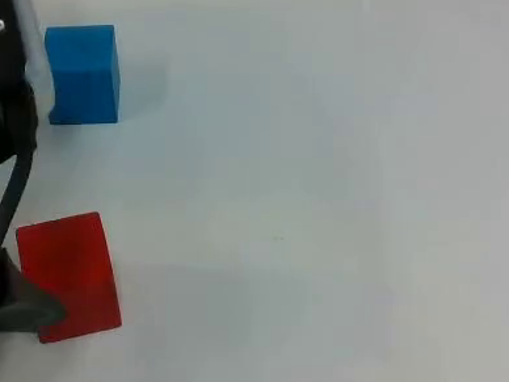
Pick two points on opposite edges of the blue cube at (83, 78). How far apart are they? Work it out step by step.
Physical size: about 6.7 cm
Endpoints: (80, 26), (86, 123)
Size in the image = sqrt((86 - 80)^2 + (123 - 26)^2) = 97 px
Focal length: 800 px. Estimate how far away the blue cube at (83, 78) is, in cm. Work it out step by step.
Depth = focal length * physical size / size in the image = 800 * 6.7 / 97 = 55.3 cm
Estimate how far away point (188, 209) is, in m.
0.514
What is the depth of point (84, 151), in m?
0.554
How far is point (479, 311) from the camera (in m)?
0.451
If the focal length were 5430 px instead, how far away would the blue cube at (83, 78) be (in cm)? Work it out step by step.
Depth = focal length * physical size / size in the image = 5430 * 6.7 / 97 = 375.1 cm
